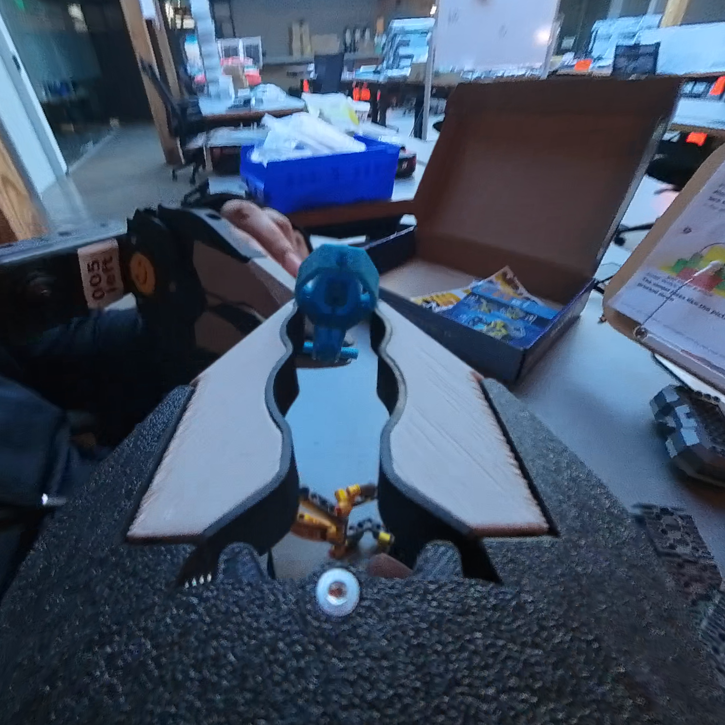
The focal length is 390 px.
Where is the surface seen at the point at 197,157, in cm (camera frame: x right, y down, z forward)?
(-136.0, -168.3, 299.4)

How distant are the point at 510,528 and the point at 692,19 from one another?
756.1 cm

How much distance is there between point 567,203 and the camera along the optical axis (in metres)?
0.59

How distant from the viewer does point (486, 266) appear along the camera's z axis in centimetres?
68.0

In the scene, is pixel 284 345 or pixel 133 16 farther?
pixel 133 16

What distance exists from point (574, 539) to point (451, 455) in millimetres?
23

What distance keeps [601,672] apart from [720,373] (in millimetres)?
468

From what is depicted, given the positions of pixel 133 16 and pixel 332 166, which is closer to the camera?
pixel 332 166

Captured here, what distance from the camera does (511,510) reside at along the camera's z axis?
6.9cm

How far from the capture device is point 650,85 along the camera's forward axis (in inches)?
19.66

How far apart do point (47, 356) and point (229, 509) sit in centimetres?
40.8

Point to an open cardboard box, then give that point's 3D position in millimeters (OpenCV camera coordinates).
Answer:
(529, 202), at (262, -260, 626)

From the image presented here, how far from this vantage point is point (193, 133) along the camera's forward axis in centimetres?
345.5

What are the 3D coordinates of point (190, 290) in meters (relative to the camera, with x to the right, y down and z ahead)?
(-0.101, -0.043, 0.217)

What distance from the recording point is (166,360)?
40.1 cm

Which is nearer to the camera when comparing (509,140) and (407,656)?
(407,656)

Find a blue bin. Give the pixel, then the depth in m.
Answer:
[318, 177], 0.722 m

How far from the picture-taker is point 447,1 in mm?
2334

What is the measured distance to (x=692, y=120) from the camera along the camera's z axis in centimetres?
166.7
